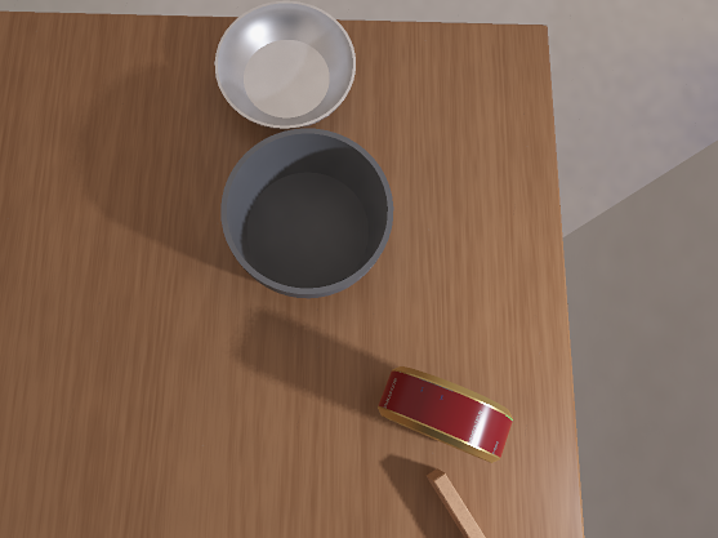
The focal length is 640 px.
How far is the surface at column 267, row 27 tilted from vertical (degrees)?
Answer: around 42 degrees
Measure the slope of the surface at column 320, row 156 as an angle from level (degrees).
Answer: around 81 degrees
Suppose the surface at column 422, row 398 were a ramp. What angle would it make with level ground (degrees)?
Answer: around 32 degrees
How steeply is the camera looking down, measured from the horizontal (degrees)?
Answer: around 78 degrees
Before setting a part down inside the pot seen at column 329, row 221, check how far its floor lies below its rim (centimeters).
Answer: around 5.9 cm
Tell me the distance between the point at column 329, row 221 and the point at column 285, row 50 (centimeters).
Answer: around 15.5 cm
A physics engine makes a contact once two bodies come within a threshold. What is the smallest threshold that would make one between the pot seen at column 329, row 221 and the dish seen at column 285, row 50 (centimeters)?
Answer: around 2.0 cm
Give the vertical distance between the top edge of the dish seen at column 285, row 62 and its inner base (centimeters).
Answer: around 2.6 cm
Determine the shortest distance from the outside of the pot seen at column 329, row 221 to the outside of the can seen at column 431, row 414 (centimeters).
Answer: around 6.4 cm
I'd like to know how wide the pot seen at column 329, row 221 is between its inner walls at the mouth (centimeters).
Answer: around 11.1 cm
